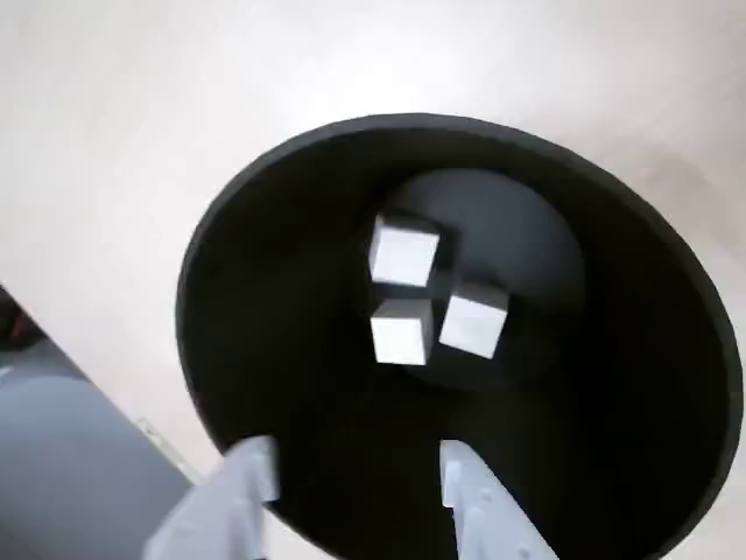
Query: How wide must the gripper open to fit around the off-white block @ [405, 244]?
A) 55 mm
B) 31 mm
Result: B
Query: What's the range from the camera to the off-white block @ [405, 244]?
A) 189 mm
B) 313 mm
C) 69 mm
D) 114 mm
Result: A
